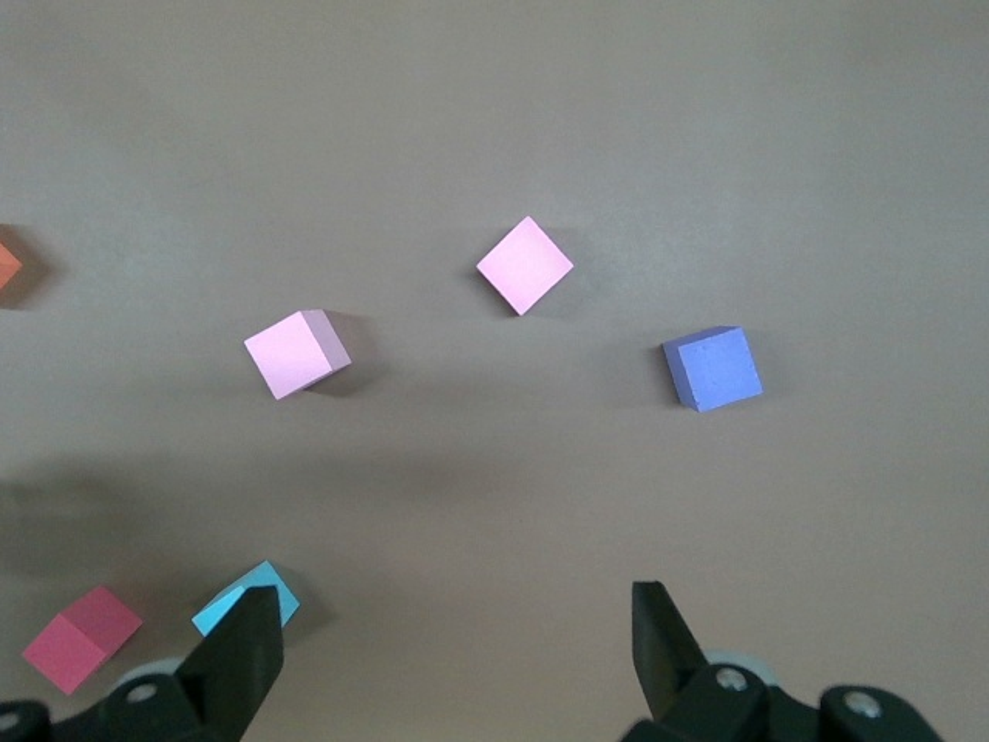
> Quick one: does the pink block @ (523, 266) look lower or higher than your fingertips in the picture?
Higher.
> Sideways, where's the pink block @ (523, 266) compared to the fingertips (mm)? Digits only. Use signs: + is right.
+35
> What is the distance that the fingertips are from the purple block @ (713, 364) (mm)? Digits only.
406
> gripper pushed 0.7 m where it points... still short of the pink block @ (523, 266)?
No.
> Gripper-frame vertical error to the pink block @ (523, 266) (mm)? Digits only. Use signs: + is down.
-110
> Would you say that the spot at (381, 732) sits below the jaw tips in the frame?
Yes.
